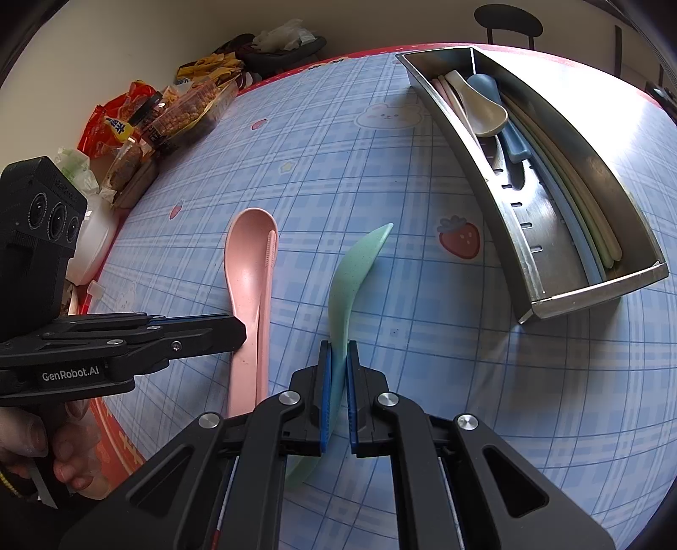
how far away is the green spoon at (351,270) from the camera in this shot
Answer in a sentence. Seen from the camera, the green spoon at (351,270) lies at a depth of 12.9 centimeters.
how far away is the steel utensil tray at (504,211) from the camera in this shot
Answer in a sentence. Seen from the camera, the steel utensil tray at (504,211) lies at a depth of 9.0 centimeters.
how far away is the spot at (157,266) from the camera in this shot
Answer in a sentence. Seen from the camera, the spot at (157,266) lies at a depth of 24.9 centimeters.
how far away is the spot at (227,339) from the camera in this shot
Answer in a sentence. Seen from the camera, the spot at (227,339) lies at a depth of 12.6 centimeters.
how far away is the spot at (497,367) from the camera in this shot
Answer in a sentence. Seen from the camera, the spot at (497,367) lies at a depth of 10.3 centimeters.
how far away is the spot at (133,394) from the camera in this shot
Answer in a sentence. Seen from the camera, the spot at (133,394) lies at a depth of 18.5 centimeters.
